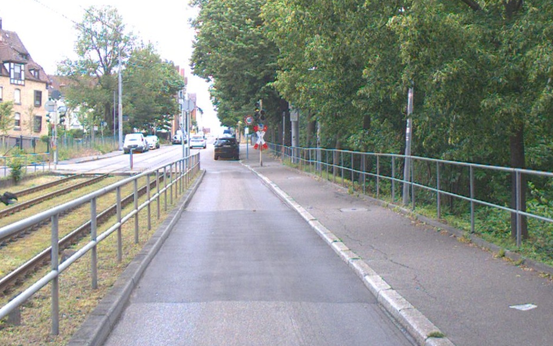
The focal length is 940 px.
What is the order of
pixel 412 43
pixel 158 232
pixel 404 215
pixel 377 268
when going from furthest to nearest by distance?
pixel 404 215
pixel 158 232
pixel 412 43
pixel 377 268

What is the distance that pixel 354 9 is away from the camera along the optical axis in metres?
13.9

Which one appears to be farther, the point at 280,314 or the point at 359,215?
the point at 359,215

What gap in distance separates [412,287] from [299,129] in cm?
4148

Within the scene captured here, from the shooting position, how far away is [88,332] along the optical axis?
6869mm

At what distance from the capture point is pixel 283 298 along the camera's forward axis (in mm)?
9116

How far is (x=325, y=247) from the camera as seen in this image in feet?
43.1

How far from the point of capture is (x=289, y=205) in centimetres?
2165

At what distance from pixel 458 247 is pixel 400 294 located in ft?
11.6

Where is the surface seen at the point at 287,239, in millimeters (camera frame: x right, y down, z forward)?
(168, 942, 14090)

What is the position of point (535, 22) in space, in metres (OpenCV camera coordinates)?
(3.36, -1.86, 12.25)

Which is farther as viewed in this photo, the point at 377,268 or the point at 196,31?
the point at 196,31

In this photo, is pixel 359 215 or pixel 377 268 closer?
pixel 377 268

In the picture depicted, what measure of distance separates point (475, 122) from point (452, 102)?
93.1 inches

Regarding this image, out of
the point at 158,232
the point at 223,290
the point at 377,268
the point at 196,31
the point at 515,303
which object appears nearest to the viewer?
the point at 515,303

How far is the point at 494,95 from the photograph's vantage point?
11932 millimetres

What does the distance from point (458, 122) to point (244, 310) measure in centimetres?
725

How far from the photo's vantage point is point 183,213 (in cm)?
1856

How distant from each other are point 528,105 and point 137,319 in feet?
20.5

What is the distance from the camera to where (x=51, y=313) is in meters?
7.82

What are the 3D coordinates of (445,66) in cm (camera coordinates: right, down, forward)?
(240, -145, 1345)

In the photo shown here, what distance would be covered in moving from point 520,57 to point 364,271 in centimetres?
379

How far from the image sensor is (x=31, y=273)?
16.3 metres
